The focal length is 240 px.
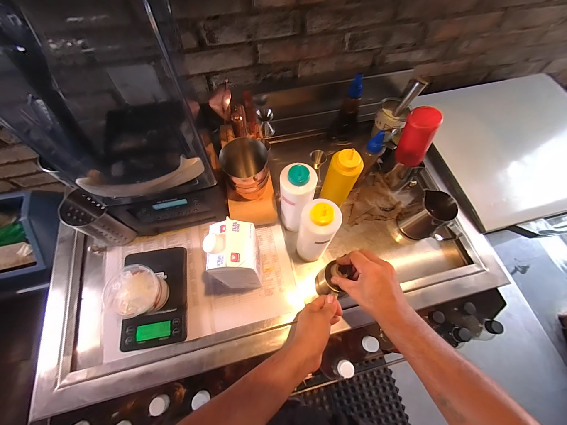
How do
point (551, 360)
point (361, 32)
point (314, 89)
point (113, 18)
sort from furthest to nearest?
point (551, 360), point (314, 89), point (361, 32), point (113, 18)

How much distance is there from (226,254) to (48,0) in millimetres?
563

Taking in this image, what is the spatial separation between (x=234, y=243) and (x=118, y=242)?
0.361 metres

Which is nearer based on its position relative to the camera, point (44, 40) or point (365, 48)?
point (44, 40)

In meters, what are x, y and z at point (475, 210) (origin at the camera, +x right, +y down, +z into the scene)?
(0.484, -0.006, 0.605)

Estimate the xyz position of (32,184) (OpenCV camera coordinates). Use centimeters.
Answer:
(-85.7, -9.4, 81.9)

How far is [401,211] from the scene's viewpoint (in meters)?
0.616

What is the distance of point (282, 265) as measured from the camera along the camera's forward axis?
0.554 meters

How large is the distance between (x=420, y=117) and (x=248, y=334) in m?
0.562

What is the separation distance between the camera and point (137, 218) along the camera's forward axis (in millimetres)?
493

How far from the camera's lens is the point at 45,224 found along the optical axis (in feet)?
2.470

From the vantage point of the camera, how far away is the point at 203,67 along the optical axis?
1.934 ft

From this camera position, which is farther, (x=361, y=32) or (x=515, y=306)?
(x=515, y=306)

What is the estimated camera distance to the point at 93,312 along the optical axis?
0.521 meters

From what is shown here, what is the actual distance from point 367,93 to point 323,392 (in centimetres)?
133.4

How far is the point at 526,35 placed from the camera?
74.2 cm

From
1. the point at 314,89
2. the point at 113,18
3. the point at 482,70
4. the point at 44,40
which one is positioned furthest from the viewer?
the point at 482,70

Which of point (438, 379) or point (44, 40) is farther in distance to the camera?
point (44, 40)

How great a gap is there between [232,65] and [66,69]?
1.187ft

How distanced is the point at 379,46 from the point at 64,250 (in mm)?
952

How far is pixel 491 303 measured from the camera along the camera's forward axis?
58.2 centimetres

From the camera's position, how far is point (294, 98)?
727 mm

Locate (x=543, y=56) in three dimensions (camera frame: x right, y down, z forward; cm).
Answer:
(91.9, -55.0, 84.4)
